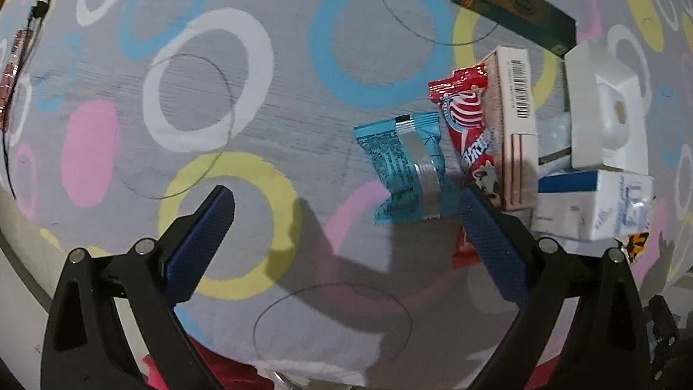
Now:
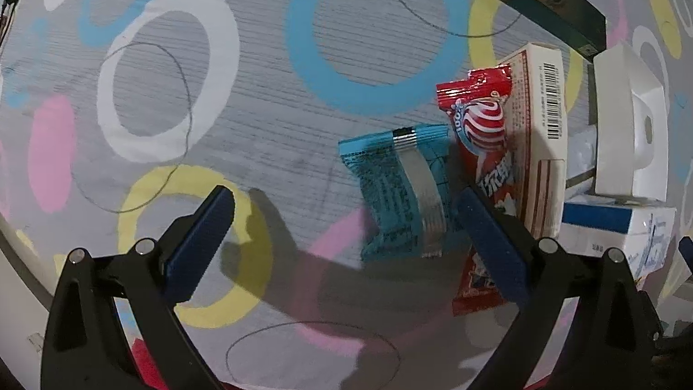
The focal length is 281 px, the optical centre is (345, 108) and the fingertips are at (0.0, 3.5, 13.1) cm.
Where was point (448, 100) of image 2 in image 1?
[438, 94]
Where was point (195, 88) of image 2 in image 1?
[237, 91]
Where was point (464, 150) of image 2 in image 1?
[451, 130]
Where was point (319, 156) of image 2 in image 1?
[339, 139]
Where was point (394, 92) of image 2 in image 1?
[396, 90]
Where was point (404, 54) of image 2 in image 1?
[402, 61]
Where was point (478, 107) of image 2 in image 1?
[460, 97]
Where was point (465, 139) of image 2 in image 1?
[451, 121]
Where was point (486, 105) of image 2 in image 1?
[466, 95]
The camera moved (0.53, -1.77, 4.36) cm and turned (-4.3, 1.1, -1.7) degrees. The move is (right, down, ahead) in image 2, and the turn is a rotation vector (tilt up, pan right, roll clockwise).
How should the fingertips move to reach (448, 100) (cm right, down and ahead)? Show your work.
Same point in image 1: (438, 94)
Lens distortion: small
Without the rotation = (438, 94) rotated by (4.3, -1.1, 1.7) degrees = (433, 76)
Disparity in y = 76 − 100 = -24 px
Pixels from centre = 76 − 108 = -32 px
Depth = (focal length × move down − pixels from centre × move ahead) / disparity = (281 × (-1.77) − (-32) × 4.36) / (-24) = (-497.37 − (-139.52)) / (-24) = -357.85 / (-24) = 14.9 cm
Right of the camera ≈ 5.7 cm
Down from the camera ≈ -0.4 cm
From the fingertips = (right, down, depth) − fingertips = (5.7, -0.4, 14.9) − (0.0, 3.5, 13.1) = (5.7, -3.9, 1.8) cm
Is that point where the fingertips would close? no
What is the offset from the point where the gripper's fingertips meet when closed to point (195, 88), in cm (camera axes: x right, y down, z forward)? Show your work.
Same point in image 1: (237, 91)
Lens distortion: too large to triangulate
Estimated depth ≈ 14.5 cm
Right of the camera ≈ -8.6 cm
Down from the camera ≈ -1.1 cm
From the fingertips = (right, down, depth) − fingertips = (-8.6, -1.1, 14.5) − (0.0, 3.5, 13.1) = (-8.6, -4.6, 1.4) cm
Is that point where the fingertips would close? no
